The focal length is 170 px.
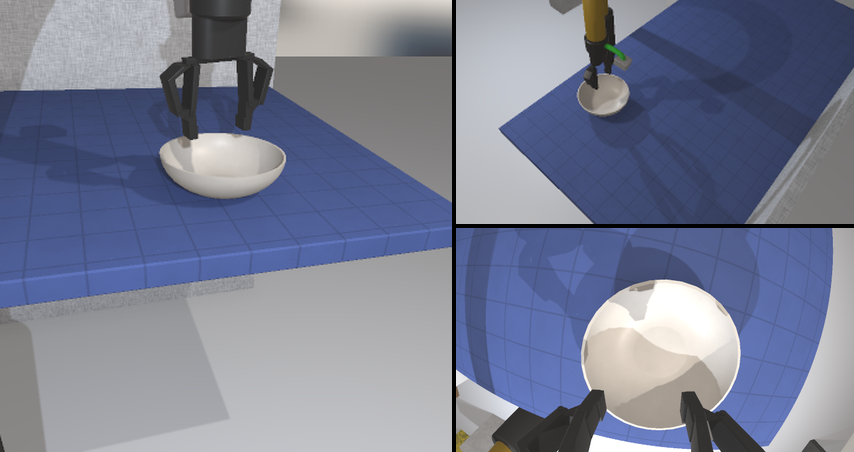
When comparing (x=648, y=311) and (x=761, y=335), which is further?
(x=761, y=335)

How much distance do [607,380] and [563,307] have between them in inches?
4.06

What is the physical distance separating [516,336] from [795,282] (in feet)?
1.381

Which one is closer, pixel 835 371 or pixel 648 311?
pixel 648 311

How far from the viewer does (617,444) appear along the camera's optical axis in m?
1.007

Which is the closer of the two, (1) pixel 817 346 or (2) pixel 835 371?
(1) pixel 817 346

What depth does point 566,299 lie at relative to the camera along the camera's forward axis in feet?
0.623

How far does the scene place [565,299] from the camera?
19.0 cm

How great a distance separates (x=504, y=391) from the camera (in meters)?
0.220

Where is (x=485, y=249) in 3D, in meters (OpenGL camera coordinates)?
(-0.280, 0.150, -0.160)

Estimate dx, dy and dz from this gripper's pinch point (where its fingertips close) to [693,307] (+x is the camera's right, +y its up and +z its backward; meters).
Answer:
(0.051, 0.084, -0.045)

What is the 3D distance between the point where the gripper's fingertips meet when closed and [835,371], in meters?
1.902

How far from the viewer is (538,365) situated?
0.687ft

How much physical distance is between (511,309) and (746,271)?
12.80 inches

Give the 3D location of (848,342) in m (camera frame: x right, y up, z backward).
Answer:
(1.831, -0.027, -0.907)

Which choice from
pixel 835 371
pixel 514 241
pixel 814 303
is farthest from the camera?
pixel 835 371

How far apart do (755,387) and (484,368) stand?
47.3 cm

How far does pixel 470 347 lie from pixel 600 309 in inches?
12.30

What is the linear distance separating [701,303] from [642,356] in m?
0.093

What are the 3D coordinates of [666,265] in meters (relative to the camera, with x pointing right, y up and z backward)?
(0.014, 0.085, -0.185)

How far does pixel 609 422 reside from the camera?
0.769ft

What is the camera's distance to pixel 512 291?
0.182 meters

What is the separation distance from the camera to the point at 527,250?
0.557ft

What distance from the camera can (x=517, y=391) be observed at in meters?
0.220

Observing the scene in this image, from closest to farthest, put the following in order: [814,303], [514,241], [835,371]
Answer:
[514,241] < [814,303] < [835,371]

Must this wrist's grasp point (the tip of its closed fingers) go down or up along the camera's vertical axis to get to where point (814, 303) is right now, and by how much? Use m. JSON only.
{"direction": "up", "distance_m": 0.112}

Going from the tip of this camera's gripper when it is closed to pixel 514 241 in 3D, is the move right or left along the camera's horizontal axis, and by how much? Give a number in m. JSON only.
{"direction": "left", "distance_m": 0.193}
